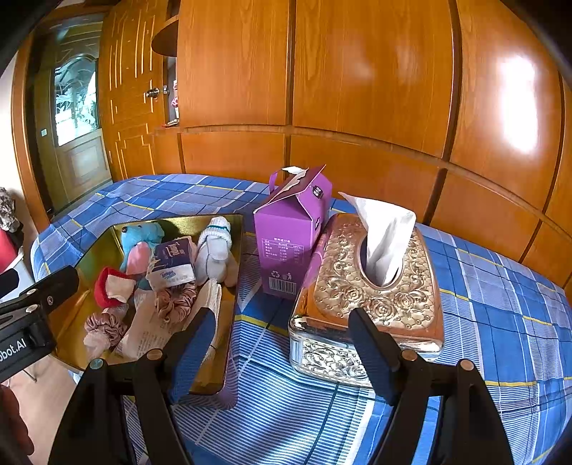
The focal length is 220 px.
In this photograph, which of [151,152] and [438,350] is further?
[151,152]

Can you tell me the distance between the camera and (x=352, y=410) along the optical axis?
15.6 cm

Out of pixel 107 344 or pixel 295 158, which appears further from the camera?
pixel 295 158

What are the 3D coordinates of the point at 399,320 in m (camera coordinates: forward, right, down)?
(0.127, 0.079, 0.047)

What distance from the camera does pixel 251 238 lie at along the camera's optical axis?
37.7 centimetres

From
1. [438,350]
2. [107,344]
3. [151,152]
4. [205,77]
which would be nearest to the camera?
[438,350]

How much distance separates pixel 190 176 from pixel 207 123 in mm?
182

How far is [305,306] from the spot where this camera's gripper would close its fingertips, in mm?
29

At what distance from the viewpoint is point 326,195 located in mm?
239

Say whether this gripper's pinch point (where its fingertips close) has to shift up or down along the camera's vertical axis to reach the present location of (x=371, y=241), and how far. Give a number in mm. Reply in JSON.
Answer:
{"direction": "up", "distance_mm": 43}

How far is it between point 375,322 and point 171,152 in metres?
0.80

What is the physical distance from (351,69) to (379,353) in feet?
1.69

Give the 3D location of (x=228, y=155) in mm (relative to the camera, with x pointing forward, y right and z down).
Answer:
(584, -151, -273)

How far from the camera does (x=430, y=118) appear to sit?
12.91 inches

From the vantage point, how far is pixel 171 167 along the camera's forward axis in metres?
0.70

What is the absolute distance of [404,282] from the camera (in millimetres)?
151

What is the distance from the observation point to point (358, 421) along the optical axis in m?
0.15

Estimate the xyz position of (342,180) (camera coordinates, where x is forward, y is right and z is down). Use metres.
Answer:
(0.502, 0.150, -0.167)

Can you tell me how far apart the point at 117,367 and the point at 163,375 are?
2.4cm

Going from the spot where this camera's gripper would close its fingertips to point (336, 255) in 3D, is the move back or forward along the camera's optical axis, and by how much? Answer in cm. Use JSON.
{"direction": "forward", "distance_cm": 5.6}

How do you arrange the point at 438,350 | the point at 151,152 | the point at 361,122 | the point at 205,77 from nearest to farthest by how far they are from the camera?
the point at 438,350 < the point at 361,122 < the point at 205,77 < the point at 151,152

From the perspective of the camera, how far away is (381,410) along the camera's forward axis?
0.498 ft

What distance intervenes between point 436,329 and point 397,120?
441 mm

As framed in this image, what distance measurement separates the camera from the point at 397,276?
0.513 feet

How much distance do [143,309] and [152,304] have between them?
0.038 feet

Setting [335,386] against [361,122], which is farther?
[361,122]

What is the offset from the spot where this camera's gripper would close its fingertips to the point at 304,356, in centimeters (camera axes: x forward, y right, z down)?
(3.2, 1.7, 4.9)
